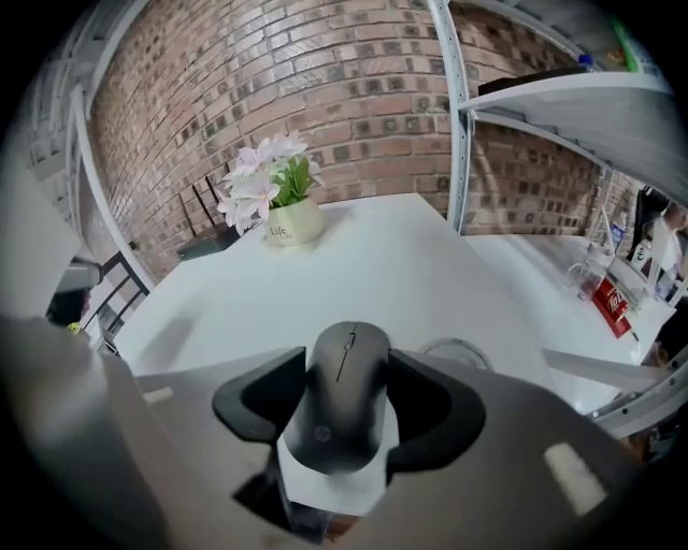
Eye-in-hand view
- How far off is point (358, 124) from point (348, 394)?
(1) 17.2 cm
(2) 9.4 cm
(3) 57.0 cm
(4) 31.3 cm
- 3
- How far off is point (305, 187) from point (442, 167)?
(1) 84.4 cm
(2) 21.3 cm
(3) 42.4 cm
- 3
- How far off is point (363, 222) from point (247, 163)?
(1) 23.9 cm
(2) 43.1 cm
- 1
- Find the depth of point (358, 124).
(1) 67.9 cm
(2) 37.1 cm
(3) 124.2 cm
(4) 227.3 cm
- 2
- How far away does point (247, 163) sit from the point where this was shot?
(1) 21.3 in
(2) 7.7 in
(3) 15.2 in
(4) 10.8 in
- 2
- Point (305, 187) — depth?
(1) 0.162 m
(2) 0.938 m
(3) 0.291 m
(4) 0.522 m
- 3
